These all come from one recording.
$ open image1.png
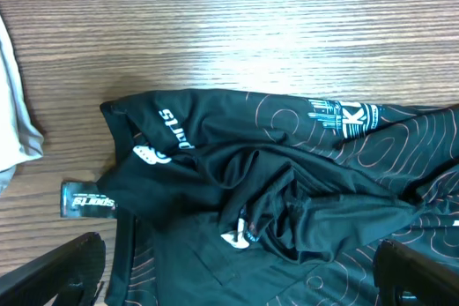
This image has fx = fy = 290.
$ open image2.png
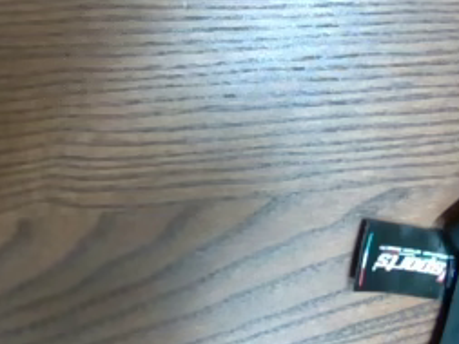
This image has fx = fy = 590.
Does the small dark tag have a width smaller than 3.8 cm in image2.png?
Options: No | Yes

Yes

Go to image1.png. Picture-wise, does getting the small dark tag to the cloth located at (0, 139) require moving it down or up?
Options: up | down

up

